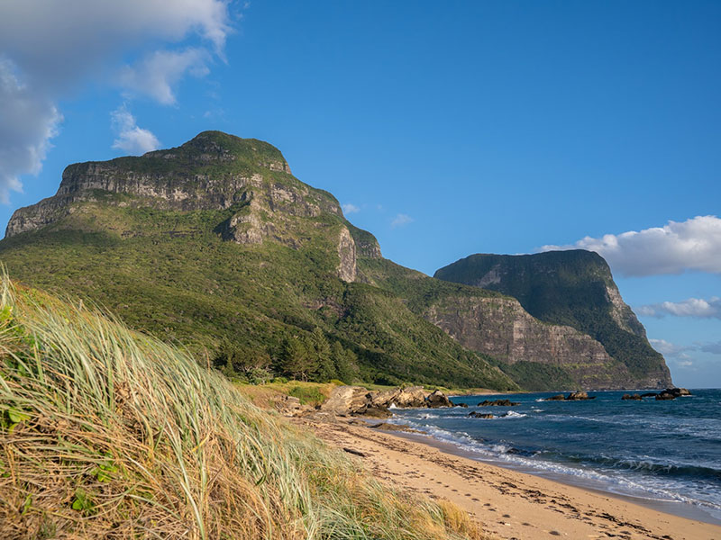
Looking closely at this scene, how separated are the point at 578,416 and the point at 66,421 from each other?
50035 millimetres

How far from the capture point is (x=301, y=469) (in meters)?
5.20

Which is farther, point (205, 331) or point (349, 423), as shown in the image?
point (205, 331)

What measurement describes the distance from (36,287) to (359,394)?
1783 inches

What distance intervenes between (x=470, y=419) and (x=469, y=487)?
1323 inches

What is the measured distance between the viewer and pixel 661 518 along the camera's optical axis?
9.76 meters

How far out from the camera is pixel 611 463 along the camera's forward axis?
1750cm

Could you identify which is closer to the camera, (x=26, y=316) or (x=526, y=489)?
(x=26, y=316)

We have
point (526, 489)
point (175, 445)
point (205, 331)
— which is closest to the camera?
point (175, 445)

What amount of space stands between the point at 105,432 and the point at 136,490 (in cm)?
49

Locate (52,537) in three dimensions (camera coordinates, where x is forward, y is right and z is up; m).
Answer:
(2.60, -1.90, -1.66)

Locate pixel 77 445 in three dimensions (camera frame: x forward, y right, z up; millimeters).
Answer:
(2988, -2011, -1254)

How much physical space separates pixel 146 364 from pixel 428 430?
29.8m

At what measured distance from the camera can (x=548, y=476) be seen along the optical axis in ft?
48.1

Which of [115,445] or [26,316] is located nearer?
[115,445]

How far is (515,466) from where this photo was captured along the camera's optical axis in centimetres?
1664

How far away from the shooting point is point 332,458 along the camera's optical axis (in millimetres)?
6734

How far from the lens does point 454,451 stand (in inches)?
803

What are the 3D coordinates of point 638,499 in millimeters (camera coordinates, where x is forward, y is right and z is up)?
(11789, 7806, -6440)

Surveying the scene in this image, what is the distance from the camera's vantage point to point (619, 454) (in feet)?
64.3

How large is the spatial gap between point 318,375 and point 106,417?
208 feet

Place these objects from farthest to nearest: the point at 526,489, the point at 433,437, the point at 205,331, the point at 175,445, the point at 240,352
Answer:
the point at 205,331
the point at 240,352
the point at 433,437
the point at 526,489
the point at 175,445

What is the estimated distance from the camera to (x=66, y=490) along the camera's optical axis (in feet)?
9.51
